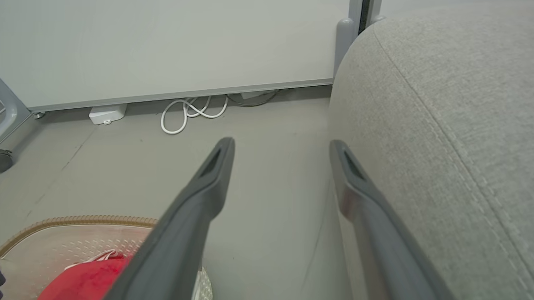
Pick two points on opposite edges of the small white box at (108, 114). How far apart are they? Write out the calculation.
Physical size ≈ 10.0 cm
Edges: (89, 116), (124, 113)
Apparent size = √((124 − 89)² + (116 − 113)²) = 35 px
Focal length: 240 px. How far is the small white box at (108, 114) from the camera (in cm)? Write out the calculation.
Depth = focal length × physical size / apparent size = 240 × 10.0 / 35 = 68.6 cm
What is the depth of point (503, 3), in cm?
26.8
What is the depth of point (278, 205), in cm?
49.7
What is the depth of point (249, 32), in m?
0.58
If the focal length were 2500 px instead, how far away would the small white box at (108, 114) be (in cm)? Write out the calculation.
Depth = focal length × physical size / apparent size = 2500 × 10.0 / 35 = 714.3 cm
